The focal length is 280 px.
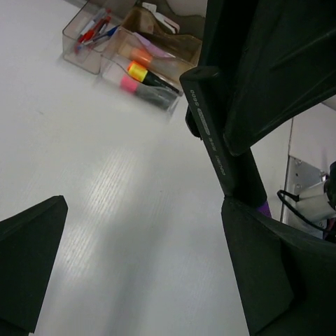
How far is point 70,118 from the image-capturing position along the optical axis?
0.473 meters

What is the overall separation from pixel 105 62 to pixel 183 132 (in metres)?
0.200

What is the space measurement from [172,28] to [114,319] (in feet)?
1.886

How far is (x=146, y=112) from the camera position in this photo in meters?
0.530

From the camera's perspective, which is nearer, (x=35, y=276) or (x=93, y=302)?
(x=35, y=276)

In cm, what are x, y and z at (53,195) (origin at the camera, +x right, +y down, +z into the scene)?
(-17.7, 4.2, 41.5)

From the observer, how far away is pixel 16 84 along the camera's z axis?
464mm

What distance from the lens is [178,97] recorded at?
55.5cm

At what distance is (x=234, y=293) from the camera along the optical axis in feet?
1.476

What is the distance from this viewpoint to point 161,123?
1.748 ft

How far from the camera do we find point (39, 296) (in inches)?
4.43

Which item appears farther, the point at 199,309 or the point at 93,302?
the point at 199,309

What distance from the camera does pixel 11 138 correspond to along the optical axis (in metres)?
0.426

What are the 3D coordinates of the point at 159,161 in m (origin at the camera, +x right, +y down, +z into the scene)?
(-0.015, -0.011, 0.498)

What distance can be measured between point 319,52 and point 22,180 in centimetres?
41.5

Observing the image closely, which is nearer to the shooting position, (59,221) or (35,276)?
(35,276)

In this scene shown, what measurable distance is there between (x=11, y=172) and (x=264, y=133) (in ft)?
1.320
